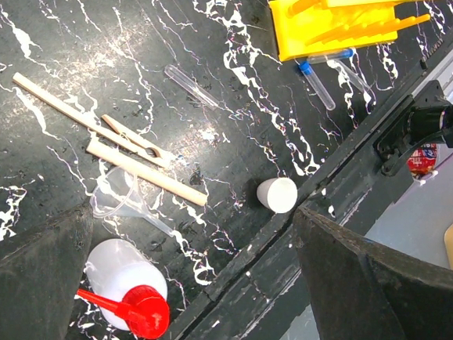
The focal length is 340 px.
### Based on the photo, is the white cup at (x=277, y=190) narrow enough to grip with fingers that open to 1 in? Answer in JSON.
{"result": false}

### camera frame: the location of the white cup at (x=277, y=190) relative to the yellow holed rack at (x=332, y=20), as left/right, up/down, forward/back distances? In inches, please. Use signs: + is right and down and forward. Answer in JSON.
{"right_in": -3.4, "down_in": 9.1, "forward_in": -1.5}

